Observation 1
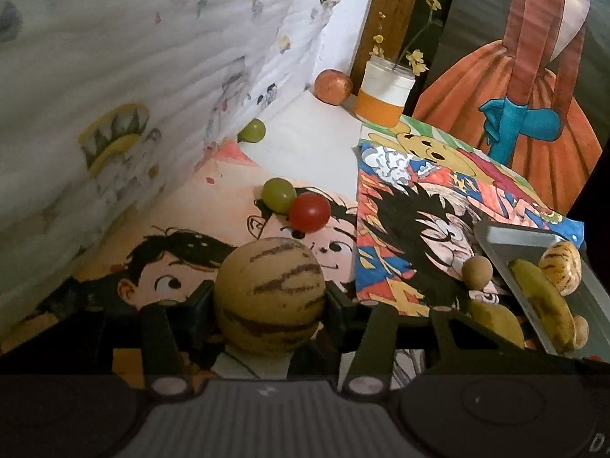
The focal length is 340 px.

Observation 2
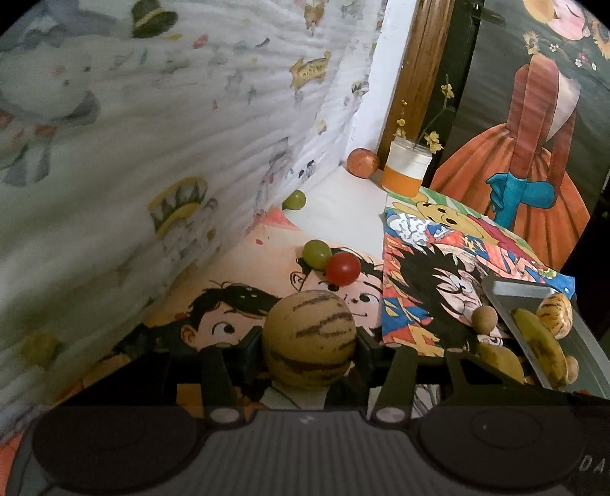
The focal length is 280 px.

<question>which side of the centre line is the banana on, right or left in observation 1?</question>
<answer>right</answer>
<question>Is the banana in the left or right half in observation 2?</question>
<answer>right</answer>
